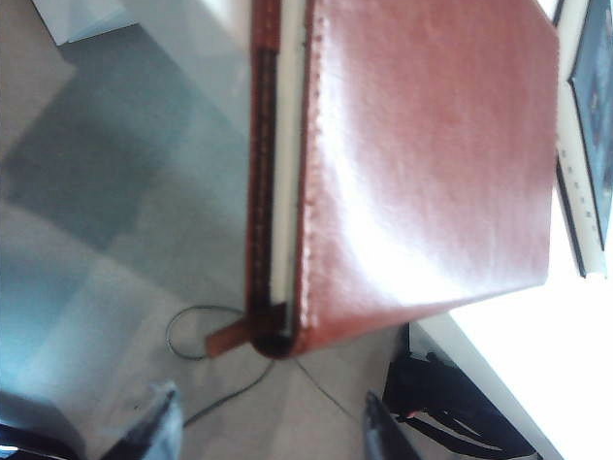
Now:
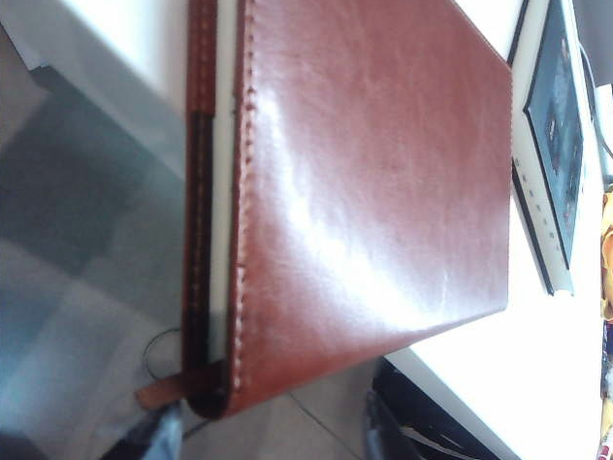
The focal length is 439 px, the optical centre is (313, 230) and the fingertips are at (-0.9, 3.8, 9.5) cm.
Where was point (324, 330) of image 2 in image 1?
[382, 281]
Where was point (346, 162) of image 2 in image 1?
[408, 110]
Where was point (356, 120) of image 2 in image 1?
[417, 67]
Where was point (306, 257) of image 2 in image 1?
[368, 203]
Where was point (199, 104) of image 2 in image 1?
[264, 39]
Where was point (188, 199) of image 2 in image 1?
[252, 139]
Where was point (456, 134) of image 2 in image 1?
[508, 94]
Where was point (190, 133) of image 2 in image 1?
[255, 70]
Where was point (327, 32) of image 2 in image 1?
out of view
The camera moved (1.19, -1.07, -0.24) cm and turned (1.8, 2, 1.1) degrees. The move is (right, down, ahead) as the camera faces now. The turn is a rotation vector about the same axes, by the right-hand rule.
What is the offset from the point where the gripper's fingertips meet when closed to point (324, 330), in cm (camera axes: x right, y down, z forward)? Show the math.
In image 1: (382, 281)
Lens distortion: small
With the camera's turn undone = (382, 281) rotated by (-1.8, -2, -1.1) degrees = (368, 294)
Shift in x = 368 - 324 = 44 px
Pixels from centre = 368 - 313 = 55 px
Depth = (focal length · move right - pixels from centre · move ahead) / shift = (439 · 1.19 - 55 · (-0.24)) / 44 = (522.41 - (-13.2)) / 44 = 535.61 / 44 = 12.2 cm
Right of the camera = (x - centre x) · depth / focal length = (324 - 313) · 12.2 / 439 = 0.3 cm
Down from the camera = (y - centre y) · depth / focal length = (330 - 230) · 12.2 / 439 = 2.8 cm
From the fingertips = (right, down, depth) - fingertips = (0.3, 2.8, 12.2) - (-0.9, 3.8, 9.5) = (1.2, -1.0, 2.7) cm
Between the fingers? no
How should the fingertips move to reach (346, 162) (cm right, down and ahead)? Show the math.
In image 1: (408, 110)
Lens distortion: small
With the camera's turn undone = (408, 110) rotated by (-1.8, -2, -1.1) degrees = (389, 124)
Shift in x = 389 - 346 = 43 px
Pixels from centre = 389 - 313 = 76 px
Depth = (focal length · move right - pixels from centre · move ahead) / shift = (439 · 1.19 - 76 · (-0.24)) / 43 = (522.41 - (-18.24)) / 43 = 540.65 / 43 = 12.6 cm
Right of the camera = (x - centre x) · depth / focal length = (346 - 313) · 12.6 / 439 = 0.9 cm
Down from the camera = (y - centre y) · depth / focal length = (162 - 230) · 12.6 / 439 = -2.0 cm
From the fingertips = (right, down, depth) - fingertips = (0.9, -2.0, 12.6) - (-0.9, 3.8, 9.5) = (1.8, -5.8, 3.1) cm
Between the fingers? no
